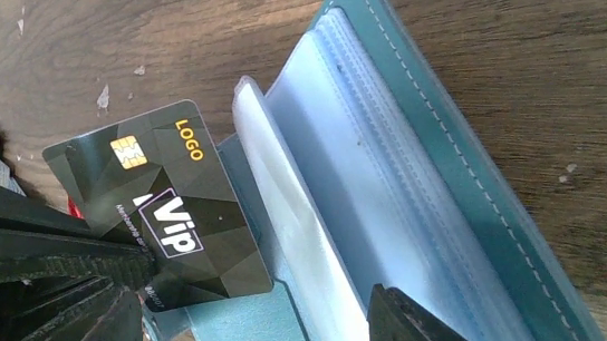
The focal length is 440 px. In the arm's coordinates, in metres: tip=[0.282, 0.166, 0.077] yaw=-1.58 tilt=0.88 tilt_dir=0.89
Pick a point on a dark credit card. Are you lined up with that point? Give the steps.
Dark credit card: at (144, 177)
Where the gripper would land if lowered straight down: (327, 290)
Offset right in the picture: about -0.059 m
Offset up in the picture: about 0.030 m
Picture right, in the arm's axes = (cos(yaw), sin(yaw)) = (cos(-1.58), sin(-1.58)) = (-0.009, -1.000)
Picture up, in the arm's axes = (-sin(yaw), cos(yaw)) = (1.000, -0.009)
Move = offset right * picture right + offset up * picture up = -0.059 * (-0.009, -1.000) + 0.030 * (1.000, -0.009) = (0.031, 0.059) m
New position = tip + move = (0.282, 0.166) + (0.031, 0.059) = (0.313, 0.225) m
Length of the move = sqrt(0.031^2 + 0.059^2) = 0.067 m
Lined up (within 0.02 m)? 0.067 >= 0.02, so no
